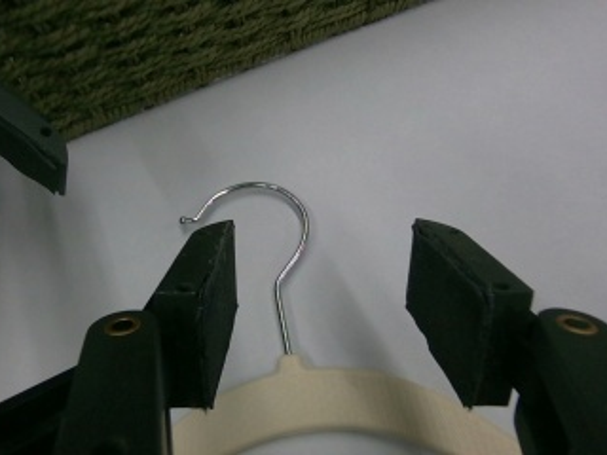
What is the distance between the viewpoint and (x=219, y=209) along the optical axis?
0.579 ft

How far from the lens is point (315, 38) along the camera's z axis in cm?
22.5

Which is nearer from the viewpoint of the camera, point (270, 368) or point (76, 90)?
point (270, 368)

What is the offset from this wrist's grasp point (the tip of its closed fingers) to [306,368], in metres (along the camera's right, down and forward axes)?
(-0.004, 0.041, 0.025)

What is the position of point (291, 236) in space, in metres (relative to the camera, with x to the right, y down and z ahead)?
(-0.005, 0.003, 0.167)

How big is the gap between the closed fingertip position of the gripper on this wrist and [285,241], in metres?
0.06

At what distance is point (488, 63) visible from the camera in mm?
212

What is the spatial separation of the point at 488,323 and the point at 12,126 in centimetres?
13.1

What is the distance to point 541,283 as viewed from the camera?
14.9cm

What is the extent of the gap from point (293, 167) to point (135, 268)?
0.261 feet

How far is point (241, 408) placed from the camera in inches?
5.18

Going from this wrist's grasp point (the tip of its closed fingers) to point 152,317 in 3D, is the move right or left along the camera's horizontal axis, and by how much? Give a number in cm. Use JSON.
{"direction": "left", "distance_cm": 3.0}

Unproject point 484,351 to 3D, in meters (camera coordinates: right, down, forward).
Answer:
(0.032, 0.022, 0.074)

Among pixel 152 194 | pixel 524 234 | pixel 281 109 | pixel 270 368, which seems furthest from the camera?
pixel 281 109

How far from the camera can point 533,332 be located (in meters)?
0.07

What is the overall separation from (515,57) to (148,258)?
0.20 metres

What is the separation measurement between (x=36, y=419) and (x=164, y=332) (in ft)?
0.07

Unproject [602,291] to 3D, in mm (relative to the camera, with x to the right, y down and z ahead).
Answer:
(104, 22, 147)

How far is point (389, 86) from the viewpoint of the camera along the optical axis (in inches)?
8.21

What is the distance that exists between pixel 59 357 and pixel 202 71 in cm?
14.5

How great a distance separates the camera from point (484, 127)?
190 mm

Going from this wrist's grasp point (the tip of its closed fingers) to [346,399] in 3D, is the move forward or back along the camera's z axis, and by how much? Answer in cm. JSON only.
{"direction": "forward", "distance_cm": 1.8}

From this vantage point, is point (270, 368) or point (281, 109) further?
point (281, 109)

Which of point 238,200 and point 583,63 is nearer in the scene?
point 238,200

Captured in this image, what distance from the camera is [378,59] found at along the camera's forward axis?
8.66 inches

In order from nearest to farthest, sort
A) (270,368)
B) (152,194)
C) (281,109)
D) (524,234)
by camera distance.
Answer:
(270,368), (524,234), (152,194), (281,109)
